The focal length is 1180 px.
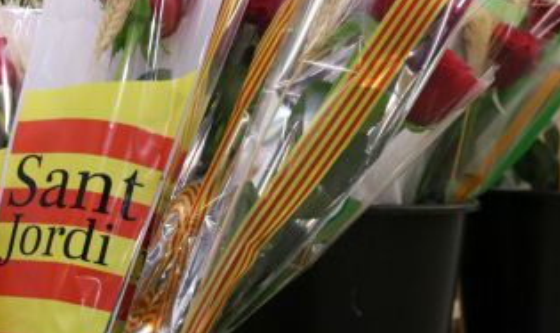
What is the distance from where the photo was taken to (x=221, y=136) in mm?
738

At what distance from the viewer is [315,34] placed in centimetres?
71

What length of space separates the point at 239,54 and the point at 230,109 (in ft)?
0.19

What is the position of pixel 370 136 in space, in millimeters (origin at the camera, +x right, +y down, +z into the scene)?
(54, -18, 705)

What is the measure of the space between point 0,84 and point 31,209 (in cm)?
13

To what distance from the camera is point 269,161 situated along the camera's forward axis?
68 centimetres

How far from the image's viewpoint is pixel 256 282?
2.30ft

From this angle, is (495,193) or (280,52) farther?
(495,193)

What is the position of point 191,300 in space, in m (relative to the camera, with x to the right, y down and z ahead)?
(-0.05, 0.07, 0.66)

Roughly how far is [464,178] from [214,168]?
51 cm

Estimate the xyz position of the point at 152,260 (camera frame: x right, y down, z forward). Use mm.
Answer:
(-72, 53, 665)

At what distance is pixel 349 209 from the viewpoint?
0.76 m

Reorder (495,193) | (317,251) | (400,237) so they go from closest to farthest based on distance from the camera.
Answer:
(317,251), (400,237), (495,193)

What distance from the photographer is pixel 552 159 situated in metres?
1.35

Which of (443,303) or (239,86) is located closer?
(239,86)

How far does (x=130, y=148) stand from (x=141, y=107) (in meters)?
0.02

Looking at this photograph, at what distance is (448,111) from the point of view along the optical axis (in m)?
0.82

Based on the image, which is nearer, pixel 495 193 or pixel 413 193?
pixel 413 193

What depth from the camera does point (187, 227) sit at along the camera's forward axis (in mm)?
678

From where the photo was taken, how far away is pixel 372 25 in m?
0.73

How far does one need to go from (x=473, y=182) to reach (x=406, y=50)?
19.7 inches

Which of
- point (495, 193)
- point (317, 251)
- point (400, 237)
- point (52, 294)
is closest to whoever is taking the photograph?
point (52, 294)

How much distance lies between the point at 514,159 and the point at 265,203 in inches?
23.5
